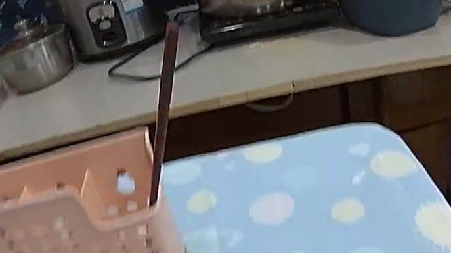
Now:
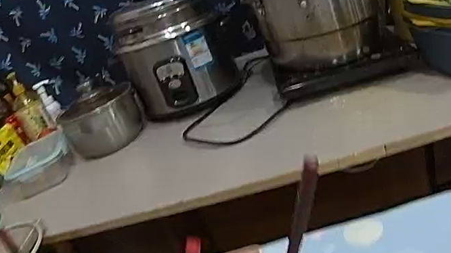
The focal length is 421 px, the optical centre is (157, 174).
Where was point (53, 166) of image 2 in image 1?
out of view
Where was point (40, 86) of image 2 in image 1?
out of view
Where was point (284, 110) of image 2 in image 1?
[205, 52]
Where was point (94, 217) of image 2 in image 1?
[19, 140]
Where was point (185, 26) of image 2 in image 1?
out of view
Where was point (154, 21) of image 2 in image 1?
out of view
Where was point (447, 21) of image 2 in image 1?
out of view
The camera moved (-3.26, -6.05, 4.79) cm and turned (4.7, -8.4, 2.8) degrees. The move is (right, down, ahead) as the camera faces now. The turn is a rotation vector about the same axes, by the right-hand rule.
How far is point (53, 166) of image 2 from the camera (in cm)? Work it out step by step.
In image 1: out of view, so can't triangulate
Depth by eye ≈ 85.8 cm
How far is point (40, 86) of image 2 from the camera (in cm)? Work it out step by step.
In image 1: out of view, so can't triangulate
Depth by eye ≈ 115.6 cm
